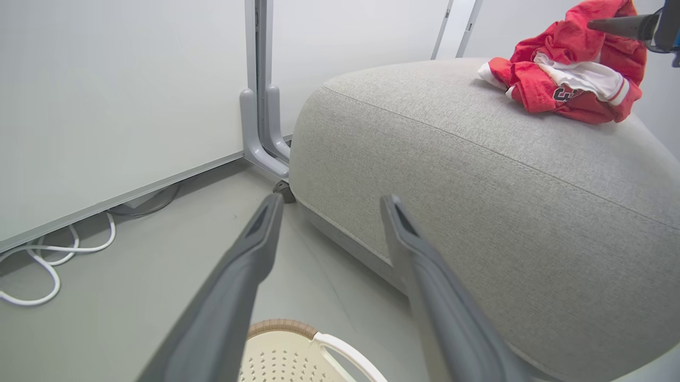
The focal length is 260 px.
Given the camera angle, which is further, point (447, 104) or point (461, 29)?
point (461, 29)

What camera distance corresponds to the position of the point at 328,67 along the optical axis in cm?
82.0

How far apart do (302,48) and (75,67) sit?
1.605ft

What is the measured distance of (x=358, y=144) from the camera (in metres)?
0.370

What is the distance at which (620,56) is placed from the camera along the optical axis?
312mm

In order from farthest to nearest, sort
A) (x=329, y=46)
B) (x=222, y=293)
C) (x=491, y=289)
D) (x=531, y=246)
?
(x=329, y=46)
(x=491, y=289)
(x=531, y=246)
(x=222, y=293)

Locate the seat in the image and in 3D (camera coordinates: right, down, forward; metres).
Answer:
[478,186], at (0.154, 0.003, 0.286)

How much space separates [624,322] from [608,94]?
25.8cm

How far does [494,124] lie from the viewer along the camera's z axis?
0.306 m

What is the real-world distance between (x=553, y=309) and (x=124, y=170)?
708 millimetres

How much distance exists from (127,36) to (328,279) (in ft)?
1.799

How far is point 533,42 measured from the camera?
355mm

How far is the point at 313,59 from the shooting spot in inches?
29.67

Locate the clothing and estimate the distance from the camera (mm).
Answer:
[568, 75], 308 mm

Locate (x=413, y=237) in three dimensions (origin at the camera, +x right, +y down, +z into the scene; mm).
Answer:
(20, 15, 73)

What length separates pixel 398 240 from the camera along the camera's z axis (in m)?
0.074

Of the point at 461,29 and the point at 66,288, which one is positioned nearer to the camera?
the point at 66,288

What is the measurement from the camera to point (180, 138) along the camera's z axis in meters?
0.555

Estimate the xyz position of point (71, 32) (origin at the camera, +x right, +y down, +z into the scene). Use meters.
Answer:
(-0.388, -0.220, 0.346)

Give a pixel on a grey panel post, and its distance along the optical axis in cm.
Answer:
(260, 122), 72.4 cm
